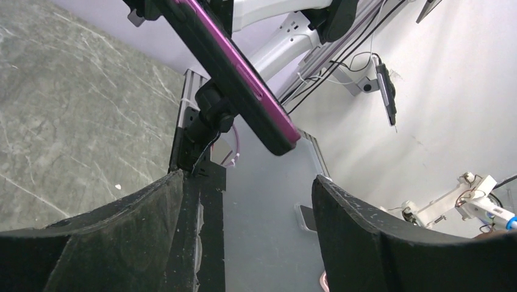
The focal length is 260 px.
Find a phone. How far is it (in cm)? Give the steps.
Pixel: (304, 211)
Endpoints: (303, 205), (308, 230)
Apparent size = sqrt((308 - 303)^2 + (230 - 205)^2) = 25 px
True size ≈ 6.5 cm
Distance from the camera = focal length * true size / apparent size = 260 * 6.5 / 25 = 67.6 cm
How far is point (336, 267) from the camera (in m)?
0.101
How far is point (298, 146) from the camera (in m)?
0.938
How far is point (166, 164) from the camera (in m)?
0.497
